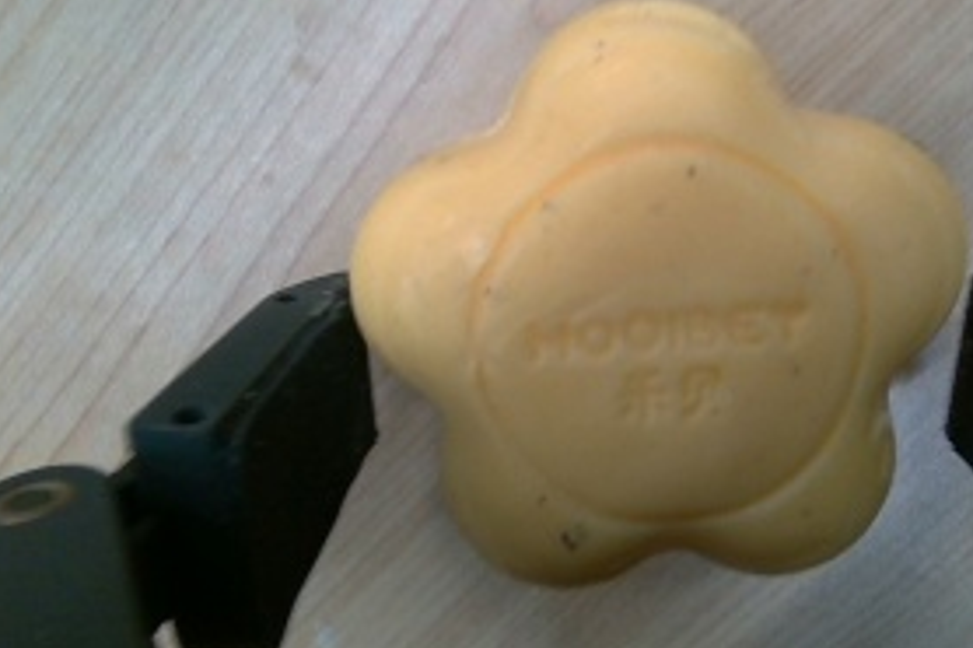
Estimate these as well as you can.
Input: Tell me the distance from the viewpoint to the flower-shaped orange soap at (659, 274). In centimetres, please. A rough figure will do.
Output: 6 cm
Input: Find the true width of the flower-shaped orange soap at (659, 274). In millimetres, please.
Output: 53 mm
